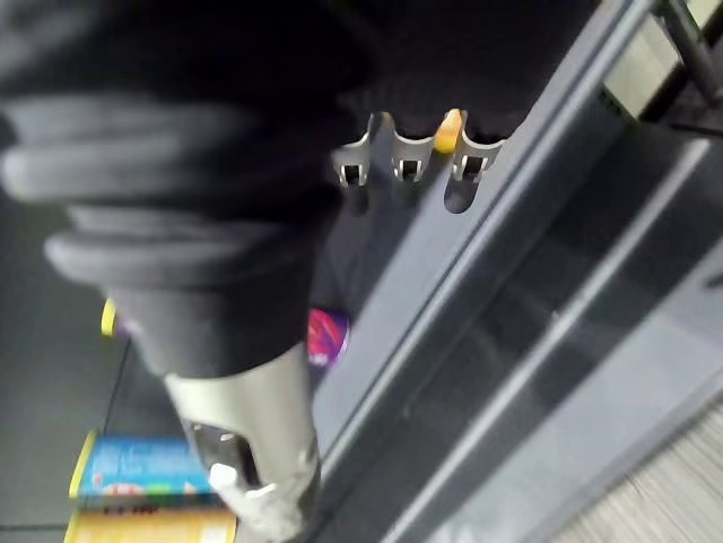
The point at 273,481 is at a depth of 0.10 metres.
Checking the point at 272,397 against the point at 367,42, the farther from the camera turns out to be the point at 272,397.
distance from the point at 273,481 to the point at 286,181 is roughly 0.09 metres
The depth at the point at 244,372 is 0.08 metres.
